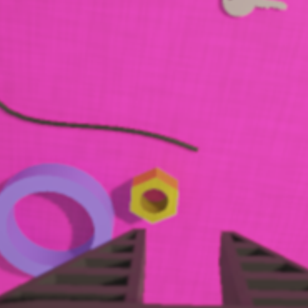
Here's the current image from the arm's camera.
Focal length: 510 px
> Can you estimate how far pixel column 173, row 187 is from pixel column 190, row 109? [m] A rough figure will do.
0.07 m.
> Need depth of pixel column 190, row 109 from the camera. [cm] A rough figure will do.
41 cm.
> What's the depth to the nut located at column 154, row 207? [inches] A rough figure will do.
17 in.
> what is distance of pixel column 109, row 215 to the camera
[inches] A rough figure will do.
17 in.
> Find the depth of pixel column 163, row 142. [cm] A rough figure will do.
43 cm.
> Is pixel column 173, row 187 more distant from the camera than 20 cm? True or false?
True.
